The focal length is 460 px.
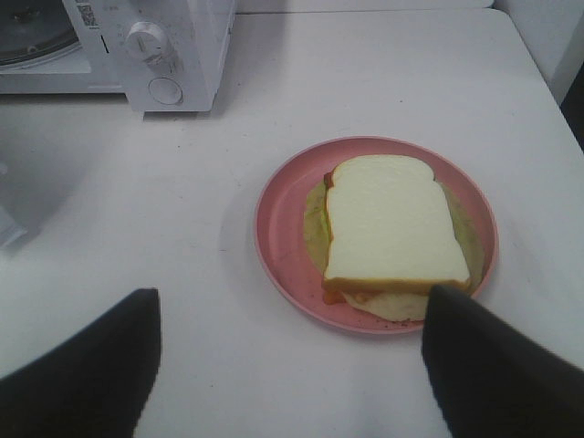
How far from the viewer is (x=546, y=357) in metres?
0.083

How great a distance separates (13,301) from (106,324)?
369 millimetres

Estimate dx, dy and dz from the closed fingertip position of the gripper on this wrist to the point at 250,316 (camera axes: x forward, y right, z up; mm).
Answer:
(259, -35, -64)

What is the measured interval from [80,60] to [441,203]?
0.422 meters

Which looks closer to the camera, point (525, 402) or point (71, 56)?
point (525, 402)

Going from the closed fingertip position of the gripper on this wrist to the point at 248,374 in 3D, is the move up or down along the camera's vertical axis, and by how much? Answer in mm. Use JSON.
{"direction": "down", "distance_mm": 101}

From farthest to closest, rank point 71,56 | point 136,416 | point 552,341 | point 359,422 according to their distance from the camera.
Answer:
point 71,56
point 552,341
point 359,422
point 136,416

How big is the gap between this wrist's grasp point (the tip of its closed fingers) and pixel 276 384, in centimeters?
24.7

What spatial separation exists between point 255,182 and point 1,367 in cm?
26.6

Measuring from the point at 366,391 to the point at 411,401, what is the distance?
1.27 inches

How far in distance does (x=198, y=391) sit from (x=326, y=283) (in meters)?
0.125

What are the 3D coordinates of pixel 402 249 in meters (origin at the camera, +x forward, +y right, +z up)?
(0.354, 0.086, -0.037)

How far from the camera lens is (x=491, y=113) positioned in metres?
0.532

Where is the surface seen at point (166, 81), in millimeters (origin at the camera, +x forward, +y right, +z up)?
(493, -135, 129)

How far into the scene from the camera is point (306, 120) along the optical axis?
20.98 inches

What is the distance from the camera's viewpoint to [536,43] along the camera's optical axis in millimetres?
591

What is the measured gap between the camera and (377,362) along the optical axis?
351 mm

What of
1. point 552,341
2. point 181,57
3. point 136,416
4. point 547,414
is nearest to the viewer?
point 547,414

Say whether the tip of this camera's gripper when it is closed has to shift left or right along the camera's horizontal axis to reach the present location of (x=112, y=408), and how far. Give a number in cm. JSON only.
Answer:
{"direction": "left", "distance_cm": 3.5}

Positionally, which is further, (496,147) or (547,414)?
(496,147)

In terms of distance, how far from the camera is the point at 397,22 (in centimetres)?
66.3

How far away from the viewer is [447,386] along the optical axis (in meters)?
0.107

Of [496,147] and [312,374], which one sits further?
[496,147]

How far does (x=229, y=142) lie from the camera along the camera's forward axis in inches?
20.18

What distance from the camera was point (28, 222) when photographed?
0.452 metres

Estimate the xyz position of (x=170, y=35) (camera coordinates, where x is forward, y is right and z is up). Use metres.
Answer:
(0.449, -0.119, 0.163)

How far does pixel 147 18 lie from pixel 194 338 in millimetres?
298
